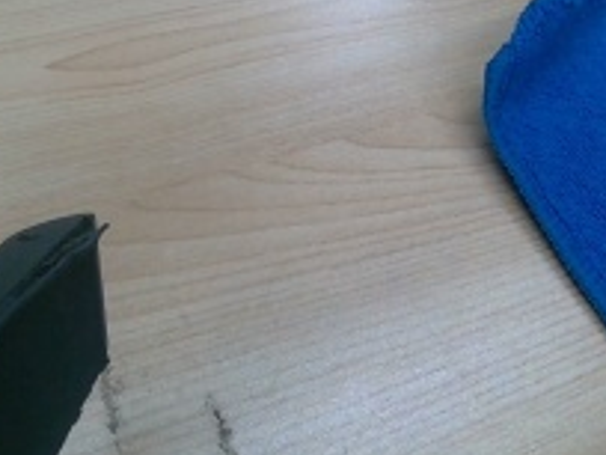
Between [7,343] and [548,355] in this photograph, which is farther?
[548,355]

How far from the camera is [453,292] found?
0.16 m

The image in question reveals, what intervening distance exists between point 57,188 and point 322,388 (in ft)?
0.28

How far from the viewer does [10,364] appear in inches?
2.77

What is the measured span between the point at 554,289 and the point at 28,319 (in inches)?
5.31

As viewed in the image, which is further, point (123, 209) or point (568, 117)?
point (568, 117)

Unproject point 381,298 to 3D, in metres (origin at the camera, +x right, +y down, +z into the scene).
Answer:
(0.019, 0.018, 0.160)

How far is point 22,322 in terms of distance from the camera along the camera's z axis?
0.07m

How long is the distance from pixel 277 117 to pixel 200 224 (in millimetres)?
43

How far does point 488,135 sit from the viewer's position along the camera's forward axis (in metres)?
0.20

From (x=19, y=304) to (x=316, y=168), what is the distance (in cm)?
11.6

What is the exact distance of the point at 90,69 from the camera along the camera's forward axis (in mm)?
189

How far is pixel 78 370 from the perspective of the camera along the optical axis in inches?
3.51

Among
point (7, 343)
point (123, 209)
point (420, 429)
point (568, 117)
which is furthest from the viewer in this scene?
point (568, 117)

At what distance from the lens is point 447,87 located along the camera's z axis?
0.20 m

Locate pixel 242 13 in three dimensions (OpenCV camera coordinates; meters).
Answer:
(-0.020, -0.071, 0.211)

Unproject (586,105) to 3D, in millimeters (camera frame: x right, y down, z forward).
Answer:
(90, -39, 203)

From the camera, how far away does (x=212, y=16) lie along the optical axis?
20.8 centimetres

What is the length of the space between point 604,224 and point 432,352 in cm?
6.6

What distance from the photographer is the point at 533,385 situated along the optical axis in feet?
0.50

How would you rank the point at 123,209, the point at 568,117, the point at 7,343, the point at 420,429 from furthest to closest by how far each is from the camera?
1. the point at 568,117
2. the point at 123,209
3. the point at 420,429
4. the point at 7,343

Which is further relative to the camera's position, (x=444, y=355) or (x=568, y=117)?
(x=568, y=117)

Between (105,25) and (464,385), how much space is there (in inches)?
5.88
